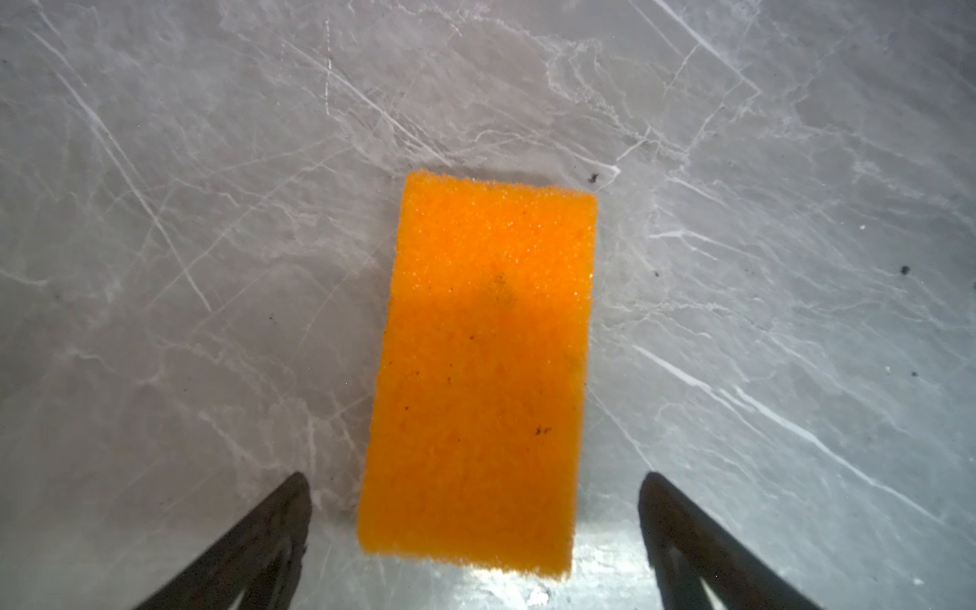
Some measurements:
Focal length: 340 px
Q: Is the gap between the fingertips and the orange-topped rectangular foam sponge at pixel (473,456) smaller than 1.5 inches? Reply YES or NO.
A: YES
